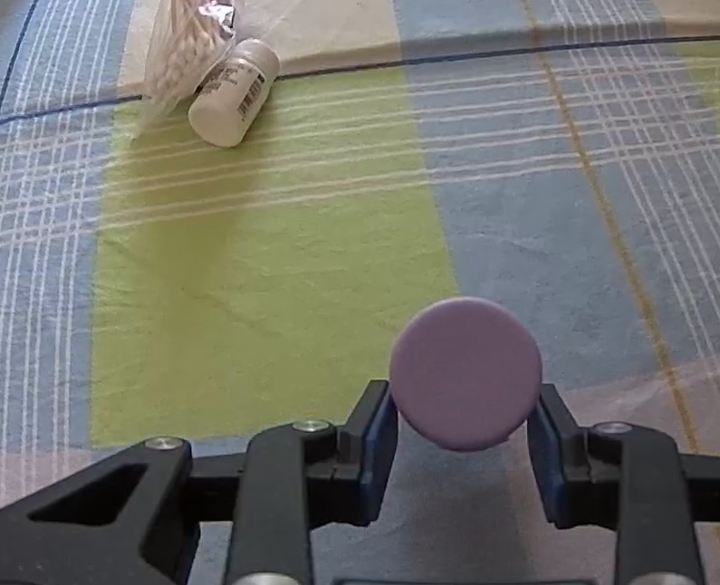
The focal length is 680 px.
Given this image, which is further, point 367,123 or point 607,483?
point 367,123

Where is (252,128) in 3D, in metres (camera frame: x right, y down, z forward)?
(-0.051, -0.074, 0.302)

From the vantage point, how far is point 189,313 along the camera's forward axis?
0.856ft

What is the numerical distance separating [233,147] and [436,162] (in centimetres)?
9.2

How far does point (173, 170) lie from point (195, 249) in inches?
1.73

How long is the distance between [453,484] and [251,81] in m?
0.189

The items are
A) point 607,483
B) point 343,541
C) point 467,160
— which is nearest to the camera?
point 607,483

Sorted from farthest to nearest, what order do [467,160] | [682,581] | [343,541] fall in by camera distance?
[467,160] → [343,541] → [682,581]

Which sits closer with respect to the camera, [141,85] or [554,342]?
[554,342]

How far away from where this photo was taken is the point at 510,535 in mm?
215

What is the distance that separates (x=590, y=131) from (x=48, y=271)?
9.87 inches

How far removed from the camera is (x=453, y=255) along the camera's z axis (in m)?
0.266

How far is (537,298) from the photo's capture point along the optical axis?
255 millimetres

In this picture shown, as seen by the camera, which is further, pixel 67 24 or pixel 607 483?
pixel 67 24

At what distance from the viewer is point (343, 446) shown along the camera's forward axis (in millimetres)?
111

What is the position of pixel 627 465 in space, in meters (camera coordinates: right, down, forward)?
(0.037, 0.025, 0.088)

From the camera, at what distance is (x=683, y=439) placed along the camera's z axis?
0.223 meters

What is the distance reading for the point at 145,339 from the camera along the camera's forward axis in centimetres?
25.7

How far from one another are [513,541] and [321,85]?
0.218m

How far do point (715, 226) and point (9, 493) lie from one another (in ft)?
1.022

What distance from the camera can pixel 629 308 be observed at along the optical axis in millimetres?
250

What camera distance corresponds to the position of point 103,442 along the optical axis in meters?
0.239

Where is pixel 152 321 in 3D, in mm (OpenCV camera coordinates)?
(-83, 12, 260)
